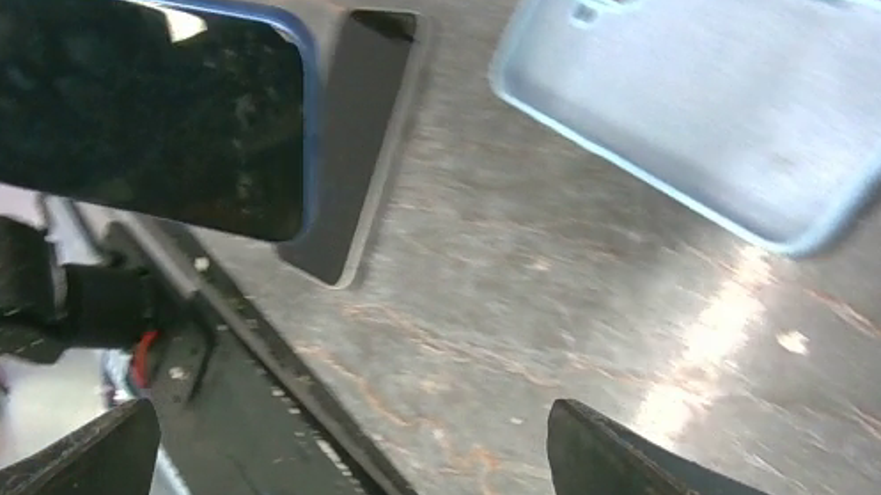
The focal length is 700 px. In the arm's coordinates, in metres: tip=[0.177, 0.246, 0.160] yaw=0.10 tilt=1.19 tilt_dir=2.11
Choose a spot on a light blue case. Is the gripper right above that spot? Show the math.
Light blue case: pixel (759, 91)
Going straight down, the gripper lands at: (657, 409)
Error right in the picture: about 0.044 m
Error up in the picture: about 0.106 m
Picture right, in the arm's axes = (cos(yaw), sin(yaw)) = (cos(0.10), sin(0.10)) = (0.995, 0.100)
Picture up, in the arm's axes = (-sin(yaw), cos(yaw)) = (-0.100, 0.995)
Move = error right * picture right + error up * picture up = 0.044 * (0.995, 0.100) + 0.106 * (-0.100, 0.995) = (0.033, 0.110) m
New position = tip + move = (0.177, 0.246) + (0.033, 0.110) = (0.210, 0.356) m
Distance to move = sqrt(0.033^2 + 0.110^2) = 0.115 m
Lined up (within 0.02 m)? 0.115 >= 0.02, so no
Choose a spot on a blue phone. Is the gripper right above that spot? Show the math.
Blue phone: pixel (133, 96)
Going straight down, the gripper lands at: (657, 409)
Error right in the picture: about -0.062 m
Error up in the picture: about 0.088 m
Picture right, in the arm's axes = (cos(yaw), sin(yaw)) = (cos(0.10), sin(0.10)) = (0.995, 0.100)
Picture up, in the arm's axes = (-sin(yaw), cos(yaw)) = (-0.100, 0.995)
Move = error right * picture right + error up * picture up = -0.062 * (0.995, 0.100) + 0.088 * (-0.100, 0.995) = (-0.070, 0.081) m
New position = tip + move = (0.177, 0.246) + (-0.070, 0.081) = (0.107, 0.327) m
Distance to move = sqrt((-0.070)^2 + 0.081^2) = 0.107 m
Lined up (within 0.02 m)? 0.107 >= 0.02, so no
